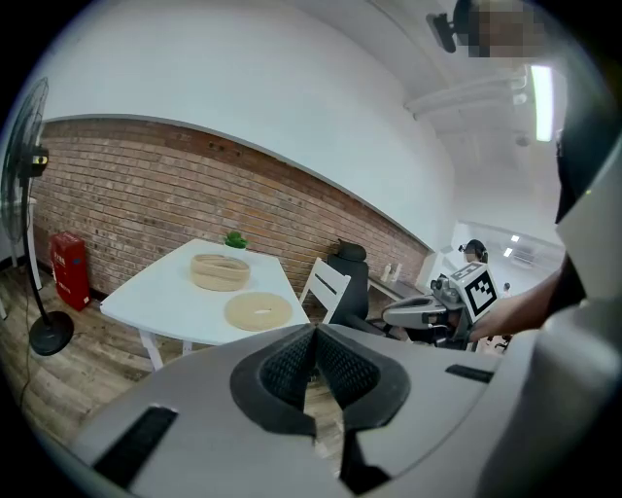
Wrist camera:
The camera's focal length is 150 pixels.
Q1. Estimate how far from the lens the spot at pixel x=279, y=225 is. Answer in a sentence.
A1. The spot at pixel x=279, y=225 sits 43.0 in from the camera.

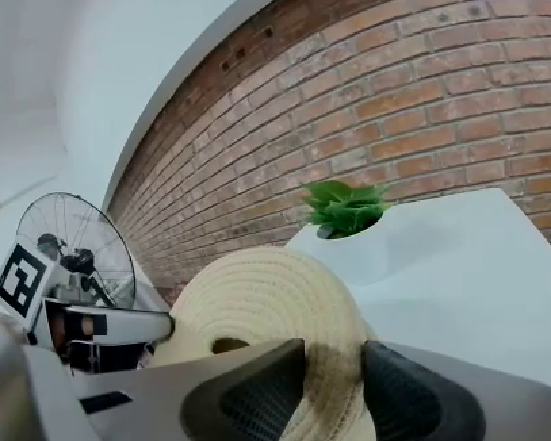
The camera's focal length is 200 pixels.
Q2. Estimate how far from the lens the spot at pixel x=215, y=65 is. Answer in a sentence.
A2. The spot at pixel x=215, y=65 sits 27.1 in from the camera.

